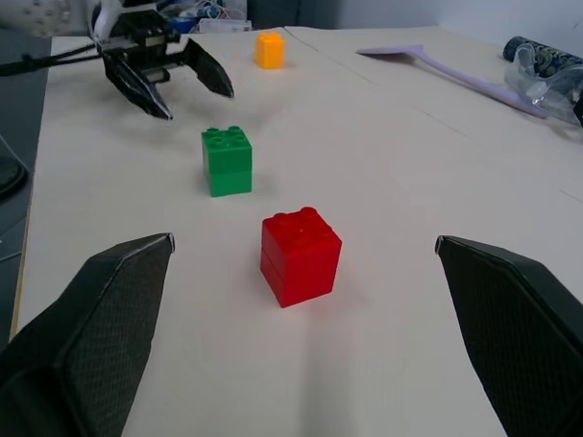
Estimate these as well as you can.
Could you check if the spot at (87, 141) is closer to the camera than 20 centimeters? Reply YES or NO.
NO

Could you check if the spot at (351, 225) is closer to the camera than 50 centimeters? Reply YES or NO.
YES

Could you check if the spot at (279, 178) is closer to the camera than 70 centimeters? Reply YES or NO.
YES

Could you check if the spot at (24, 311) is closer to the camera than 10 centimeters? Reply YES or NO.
NO

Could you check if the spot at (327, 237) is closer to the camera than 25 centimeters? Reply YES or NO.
YES

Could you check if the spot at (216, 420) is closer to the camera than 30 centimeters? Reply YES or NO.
YES

